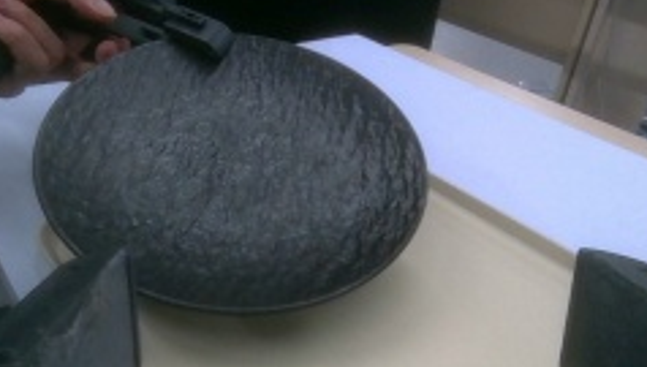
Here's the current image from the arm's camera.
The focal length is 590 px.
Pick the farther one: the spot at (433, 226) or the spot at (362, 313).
I think the spot at (433, 226).
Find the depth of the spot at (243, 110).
The spot at (243, 110) sits about 0.359 m away.
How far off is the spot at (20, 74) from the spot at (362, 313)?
I'd say 0.242 m.
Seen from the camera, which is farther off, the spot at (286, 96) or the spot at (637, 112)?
The spot at (637, 112) is further away.
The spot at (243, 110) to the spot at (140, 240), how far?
Best guess: 0.105 m.
